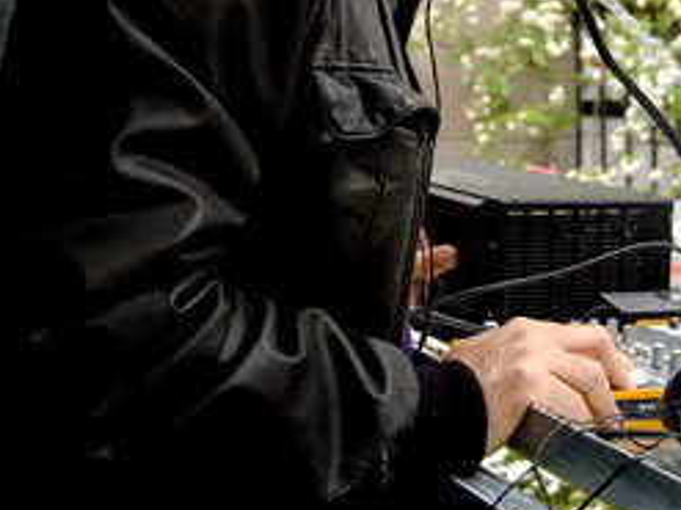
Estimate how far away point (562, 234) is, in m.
2.066
